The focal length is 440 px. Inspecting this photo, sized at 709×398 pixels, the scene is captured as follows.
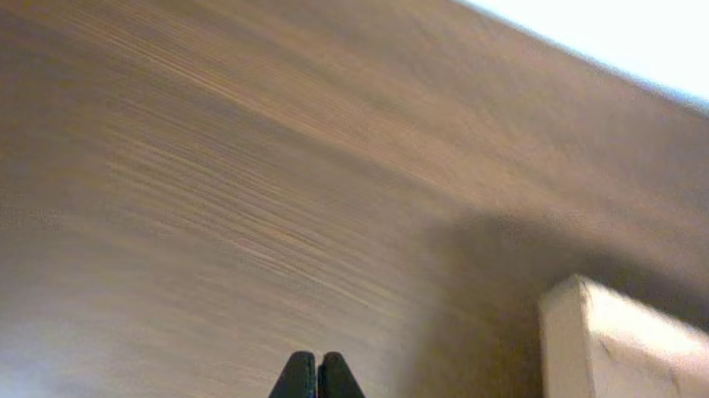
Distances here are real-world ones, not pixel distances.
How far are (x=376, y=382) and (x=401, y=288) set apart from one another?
0.073 metres

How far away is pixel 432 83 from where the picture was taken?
352 millimetres

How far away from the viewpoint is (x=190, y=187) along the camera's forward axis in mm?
318

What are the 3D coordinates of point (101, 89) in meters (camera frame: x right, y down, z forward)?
(-0.185, -0.080, 0.313)

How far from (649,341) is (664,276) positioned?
0.066 m

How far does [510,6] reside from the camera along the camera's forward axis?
36.2 centimetres

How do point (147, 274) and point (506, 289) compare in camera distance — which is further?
point (506, 289)

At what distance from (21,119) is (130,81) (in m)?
0.081

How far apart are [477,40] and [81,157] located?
0.313 metres

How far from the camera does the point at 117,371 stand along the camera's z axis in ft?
0.990

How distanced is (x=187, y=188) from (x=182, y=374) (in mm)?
135

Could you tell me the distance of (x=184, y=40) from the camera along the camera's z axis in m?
0.324

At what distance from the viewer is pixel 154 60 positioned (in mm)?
320

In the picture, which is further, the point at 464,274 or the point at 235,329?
the point at 464,274

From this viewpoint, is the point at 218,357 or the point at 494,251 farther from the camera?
the point at 494,251

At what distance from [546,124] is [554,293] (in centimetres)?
13.4

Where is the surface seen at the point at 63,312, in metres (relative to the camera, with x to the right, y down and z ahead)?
(-0.208, 0.081, 0.299)

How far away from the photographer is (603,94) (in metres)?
0.373

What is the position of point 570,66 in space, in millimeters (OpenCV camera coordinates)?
(173, -107, 370)

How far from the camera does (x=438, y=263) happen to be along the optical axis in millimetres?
343

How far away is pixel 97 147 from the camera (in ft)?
1.016
